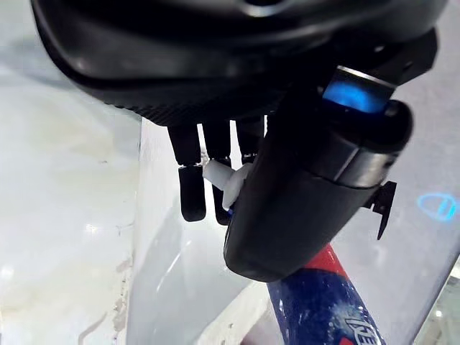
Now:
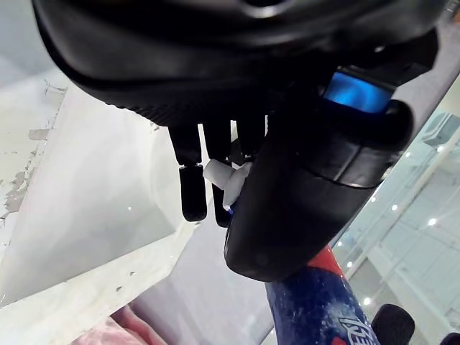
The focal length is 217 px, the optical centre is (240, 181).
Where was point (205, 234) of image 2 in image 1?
hidden
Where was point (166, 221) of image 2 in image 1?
hidden
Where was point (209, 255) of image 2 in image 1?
hidden
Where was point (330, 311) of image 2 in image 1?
moved
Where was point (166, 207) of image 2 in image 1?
hidden
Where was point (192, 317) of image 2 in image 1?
out of view
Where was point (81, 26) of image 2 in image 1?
on the gripper
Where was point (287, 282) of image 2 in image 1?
on the gripper
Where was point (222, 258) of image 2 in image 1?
hidden
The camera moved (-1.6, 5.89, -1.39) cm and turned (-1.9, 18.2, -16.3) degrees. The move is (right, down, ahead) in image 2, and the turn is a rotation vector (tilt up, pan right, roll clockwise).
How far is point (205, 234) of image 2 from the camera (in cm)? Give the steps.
In image 1: hidden, so can't triangulate
Depth by eye ≈ 62.4 cm
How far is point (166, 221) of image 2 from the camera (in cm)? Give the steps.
In image 1: hidden, so can't triangulate
Depth by eye ≈ 53.2 cm
